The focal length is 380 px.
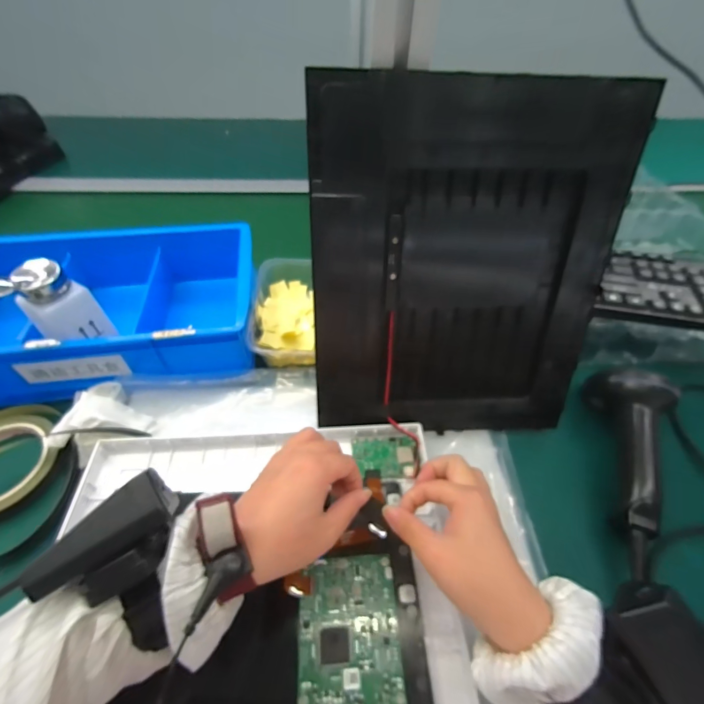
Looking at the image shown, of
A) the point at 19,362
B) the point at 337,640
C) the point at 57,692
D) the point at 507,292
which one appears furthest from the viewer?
the point at 19,362

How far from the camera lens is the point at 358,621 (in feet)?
0.880

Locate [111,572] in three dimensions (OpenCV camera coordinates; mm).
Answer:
(-122, 112, 191)

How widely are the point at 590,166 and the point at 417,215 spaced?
131mm

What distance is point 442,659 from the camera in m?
0.263

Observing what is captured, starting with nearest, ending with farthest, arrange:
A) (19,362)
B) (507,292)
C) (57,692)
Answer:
(57,692)
(507,292)
(19,362)

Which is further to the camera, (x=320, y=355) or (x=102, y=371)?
(x=102, y=371)

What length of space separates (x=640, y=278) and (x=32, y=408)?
2.229 feet

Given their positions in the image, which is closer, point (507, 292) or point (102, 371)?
point (507, 292)

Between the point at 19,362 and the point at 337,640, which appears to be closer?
the point at 337,640

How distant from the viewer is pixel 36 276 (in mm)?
339

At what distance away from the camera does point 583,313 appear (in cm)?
33.1

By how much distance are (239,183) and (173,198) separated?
0.541 feet

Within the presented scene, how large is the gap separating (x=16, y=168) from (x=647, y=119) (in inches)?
39.15

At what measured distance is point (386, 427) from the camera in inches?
14.28

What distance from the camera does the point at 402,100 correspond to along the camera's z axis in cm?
24.2

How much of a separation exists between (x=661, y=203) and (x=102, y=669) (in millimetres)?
882

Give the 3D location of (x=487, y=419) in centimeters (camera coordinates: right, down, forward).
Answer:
(13.5, 6.7, 37.4)

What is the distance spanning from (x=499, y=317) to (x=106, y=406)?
383 millimetres

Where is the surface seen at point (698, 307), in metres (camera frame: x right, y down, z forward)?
(0.373, -0.048, 0.403)

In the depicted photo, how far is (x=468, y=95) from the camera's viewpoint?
0.812 feet

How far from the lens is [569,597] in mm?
221

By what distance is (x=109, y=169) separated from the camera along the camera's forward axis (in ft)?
3.000
